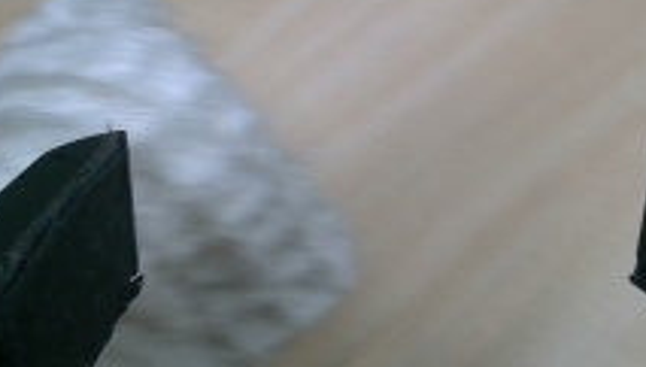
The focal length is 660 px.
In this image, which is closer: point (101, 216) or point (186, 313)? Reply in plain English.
In the comparison between point (101, 216) and point (186, 313), the closer to the camera is point (101, 216).

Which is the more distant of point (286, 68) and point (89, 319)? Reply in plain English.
For point (286, 68) versus point (89, 319), the deeper object is point (286, 68).

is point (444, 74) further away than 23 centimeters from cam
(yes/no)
No

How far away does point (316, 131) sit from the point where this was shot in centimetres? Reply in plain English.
The range from the camera to point (316, 131) is 17.7 centimeters.

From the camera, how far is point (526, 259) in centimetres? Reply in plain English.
From where the picture was taken, point (526, 259) is about 16.1 centimeters away.

